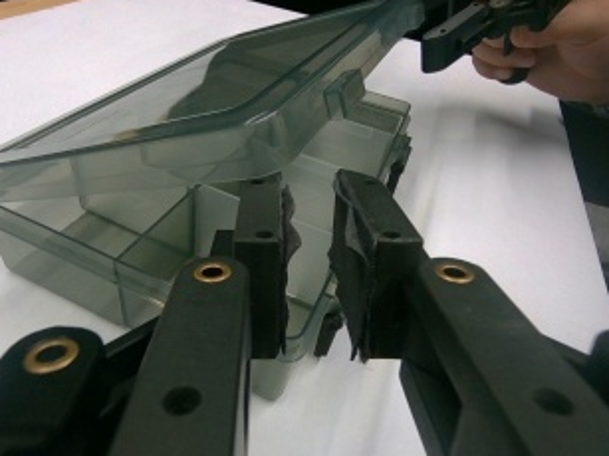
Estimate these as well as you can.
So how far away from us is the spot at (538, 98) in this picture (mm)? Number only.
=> 454
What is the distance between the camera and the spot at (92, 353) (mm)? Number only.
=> 58
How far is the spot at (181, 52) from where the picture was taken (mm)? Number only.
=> 392
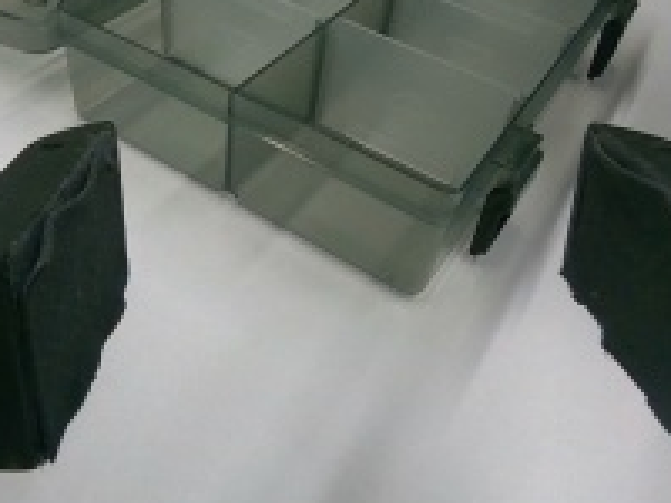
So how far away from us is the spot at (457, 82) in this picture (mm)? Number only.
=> 208
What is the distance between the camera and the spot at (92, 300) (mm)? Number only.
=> 91
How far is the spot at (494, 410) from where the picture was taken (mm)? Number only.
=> 184
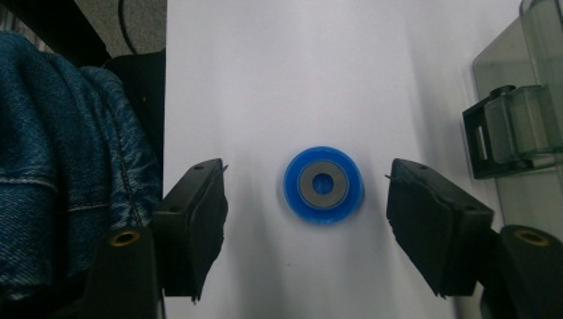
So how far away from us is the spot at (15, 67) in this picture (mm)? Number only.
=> 173
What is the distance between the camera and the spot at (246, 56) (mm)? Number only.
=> 126
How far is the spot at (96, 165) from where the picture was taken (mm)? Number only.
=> 172
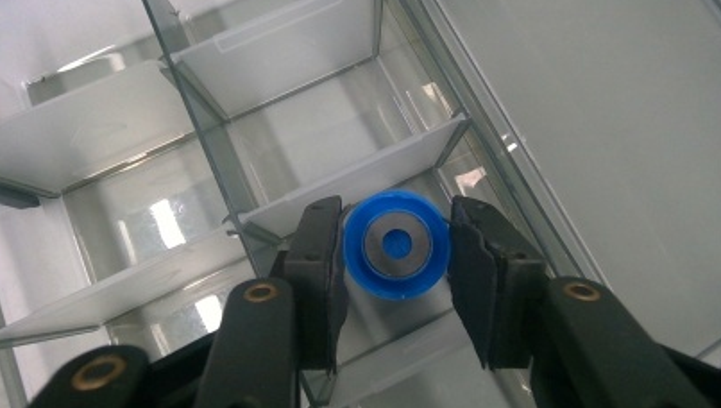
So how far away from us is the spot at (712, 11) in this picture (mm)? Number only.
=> 151
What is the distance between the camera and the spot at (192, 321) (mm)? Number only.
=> 129
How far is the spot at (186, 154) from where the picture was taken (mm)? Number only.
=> 140
